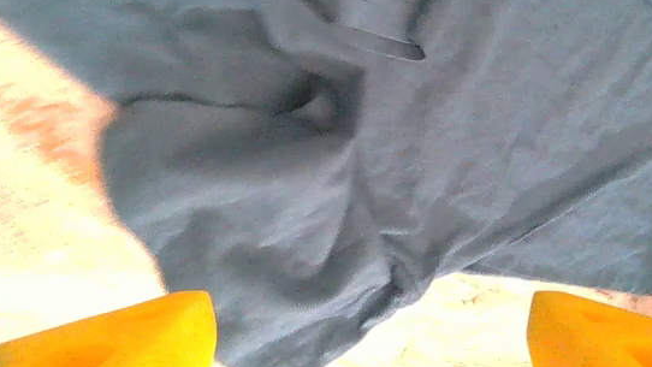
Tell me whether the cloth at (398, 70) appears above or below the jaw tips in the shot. above
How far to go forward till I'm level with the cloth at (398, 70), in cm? 15.4 centimetres
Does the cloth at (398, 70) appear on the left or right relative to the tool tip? right
